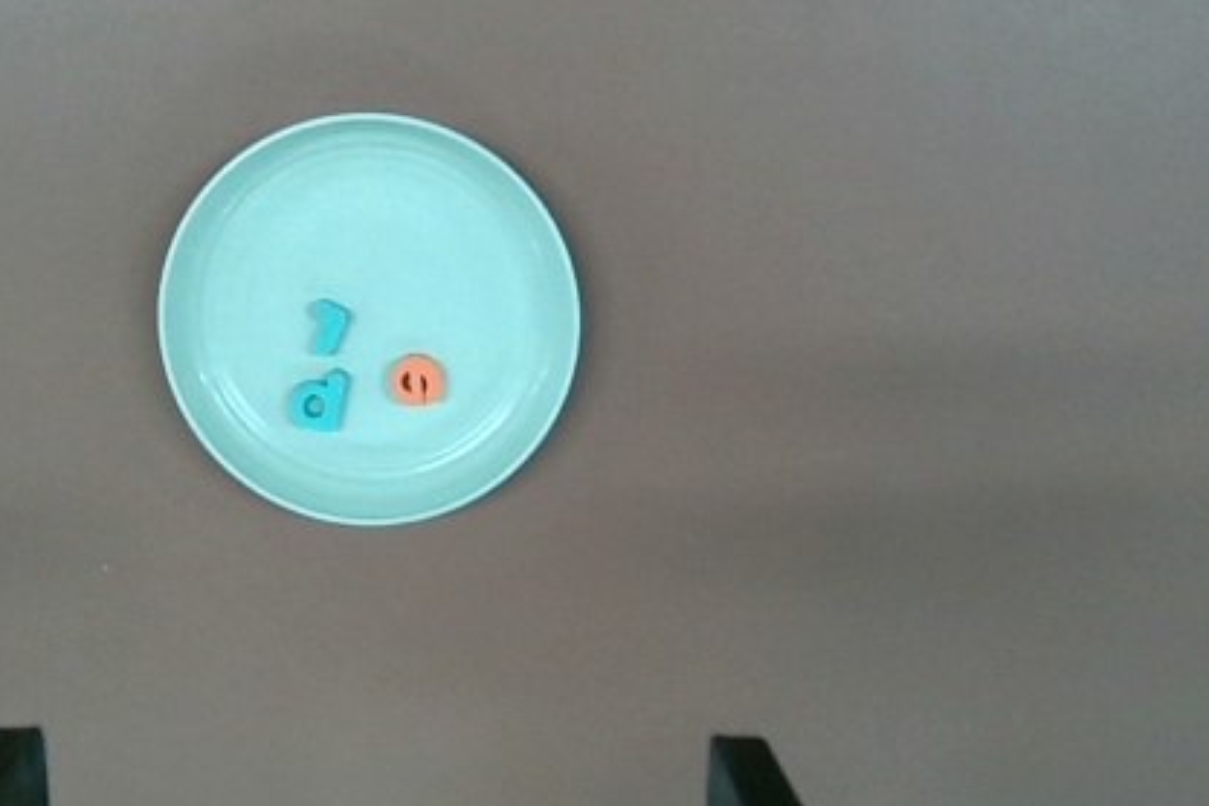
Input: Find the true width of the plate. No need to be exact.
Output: Around 20 centimetres
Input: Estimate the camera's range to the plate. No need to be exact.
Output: Around 54 centimetres
